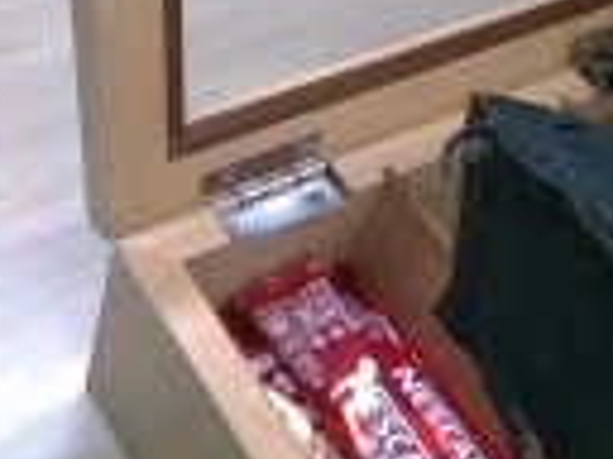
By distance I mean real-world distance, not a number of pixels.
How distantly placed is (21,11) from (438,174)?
0.190m

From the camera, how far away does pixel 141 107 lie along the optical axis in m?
0.242

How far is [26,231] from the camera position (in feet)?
1.105

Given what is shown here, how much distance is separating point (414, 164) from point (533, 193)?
20.1cm

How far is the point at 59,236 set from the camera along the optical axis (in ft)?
1.114

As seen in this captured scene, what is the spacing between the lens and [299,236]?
0.284 m

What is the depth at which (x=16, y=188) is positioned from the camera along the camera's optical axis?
1.136 feet

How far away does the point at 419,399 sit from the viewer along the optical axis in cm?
27.9

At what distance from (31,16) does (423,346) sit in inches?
8.10

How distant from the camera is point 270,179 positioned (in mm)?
278

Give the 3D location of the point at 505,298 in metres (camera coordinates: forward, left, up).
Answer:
(0.100, -0.018, -0.006)

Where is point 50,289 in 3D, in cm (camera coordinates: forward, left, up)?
(32.6, 8.2, -1.9)

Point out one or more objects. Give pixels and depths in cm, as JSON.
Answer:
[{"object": "sachets", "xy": [399, 451], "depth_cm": 25.9}]

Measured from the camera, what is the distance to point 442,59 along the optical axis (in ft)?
0.993

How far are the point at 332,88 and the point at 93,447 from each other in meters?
0.123
